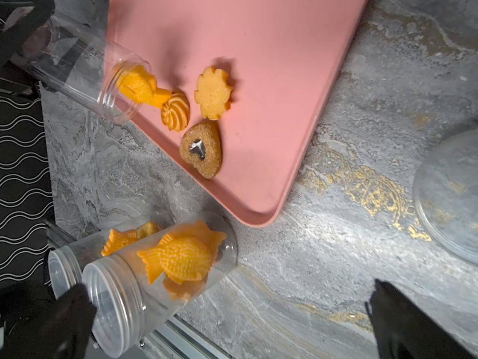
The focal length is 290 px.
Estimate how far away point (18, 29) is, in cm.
26.1
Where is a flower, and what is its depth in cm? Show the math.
Pixel: (213, 92)
Edges: (208, 118), (218, 68)
Apparent size = √((218 − 208)² + (118 − 68)²) = 51 px
Actual size ≈ 4.3 cm
Distance from the camera = focal length × actual size ÷ apparent size = 290 × 4.3 ÷ 51 = 24.5 cm
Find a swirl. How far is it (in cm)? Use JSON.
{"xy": [174, 112], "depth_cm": 29.7}
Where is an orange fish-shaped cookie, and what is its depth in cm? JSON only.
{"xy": [140, 84], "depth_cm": 27.5}
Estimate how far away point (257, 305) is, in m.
0.274
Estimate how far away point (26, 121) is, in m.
0.675
